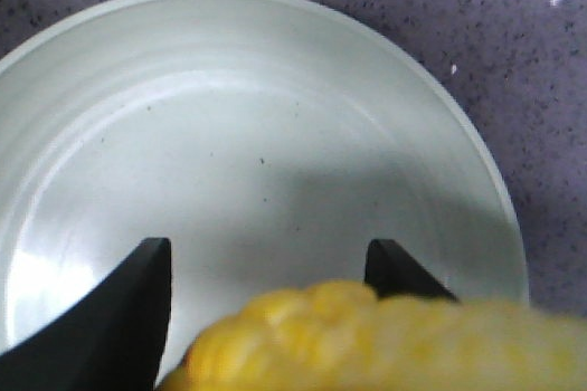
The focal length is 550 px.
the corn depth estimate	77 millimeters
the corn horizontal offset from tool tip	7 millimeters right
